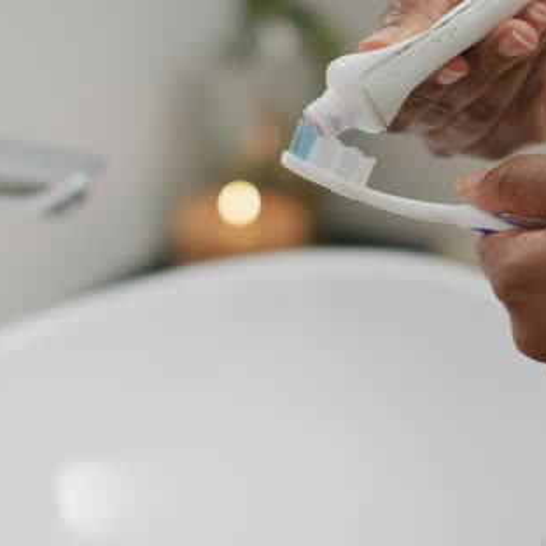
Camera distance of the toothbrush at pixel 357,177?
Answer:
roughly 68.5 centimetres
